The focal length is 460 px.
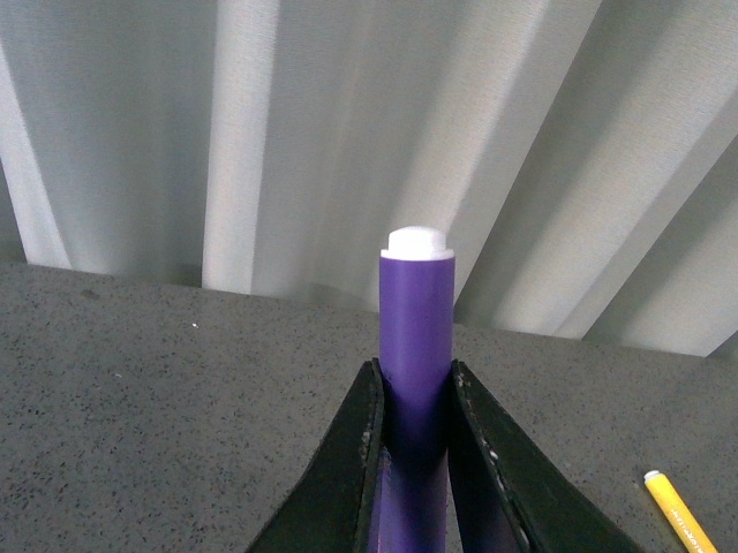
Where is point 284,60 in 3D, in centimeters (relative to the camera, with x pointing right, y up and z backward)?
(-5.3, 13.9, -28.5)

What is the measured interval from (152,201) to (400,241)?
1.133 feet

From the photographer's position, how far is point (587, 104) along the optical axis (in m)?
0.364

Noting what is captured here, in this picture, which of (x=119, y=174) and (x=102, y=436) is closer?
(x=102, y=436)

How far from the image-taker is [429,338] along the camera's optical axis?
0.287ft

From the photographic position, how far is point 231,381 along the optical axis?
33.1 cm

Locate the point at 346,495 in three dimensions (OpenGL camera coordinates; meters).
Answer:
(-0.003, -0.029, -0.062)

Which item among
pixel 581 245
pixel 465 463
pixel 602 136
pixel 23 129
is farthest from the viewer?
pixel 581 245

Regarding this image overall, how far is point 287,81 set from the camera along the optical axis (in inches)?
11.62

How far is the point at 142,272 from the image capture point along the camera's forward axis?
407mm

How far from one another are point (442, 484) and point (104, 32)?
32.9cm

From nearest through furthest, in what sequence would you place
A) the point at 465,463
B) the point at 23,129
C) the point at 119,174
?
the point at 465,463 < the point at 23,129 < the point at 119,174

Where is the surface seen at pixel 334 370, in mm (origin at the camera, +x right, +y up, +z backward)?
(-27, -69, -365)

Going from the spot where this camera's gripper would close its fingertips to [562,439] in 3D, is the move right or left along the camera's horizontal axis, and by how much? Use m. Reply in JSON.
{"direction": "right", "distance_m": 0.147}

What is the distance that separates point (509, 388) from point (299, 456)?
0.197 meters

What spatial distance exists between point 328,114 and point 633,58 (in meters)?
0.229

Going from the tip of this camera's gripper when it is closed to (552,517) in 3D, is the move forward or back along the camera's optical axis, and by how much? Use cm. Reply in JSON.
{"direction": "back", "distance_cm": 4.3}

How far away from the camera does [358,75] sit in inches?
13.30

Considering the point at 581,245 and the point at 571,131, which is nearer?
the point at 571,131

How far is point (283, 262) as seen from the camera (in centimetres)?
40.2

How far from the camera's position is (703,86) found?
0.314m

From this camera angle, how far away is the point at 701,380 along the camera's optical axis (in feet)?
1.599

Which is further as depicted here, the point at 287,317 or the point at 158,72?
the point at 287,317

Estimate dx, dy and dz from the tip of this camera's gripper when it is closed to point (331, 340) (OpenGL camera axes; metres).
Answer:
(-0.041, -0.027, -0.289)

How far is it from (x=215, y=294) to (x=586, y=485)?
0.333 meters

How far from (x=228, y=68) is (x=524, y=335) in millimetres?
359

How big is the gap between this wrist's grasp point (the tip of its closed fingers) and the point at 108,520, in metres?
0.226
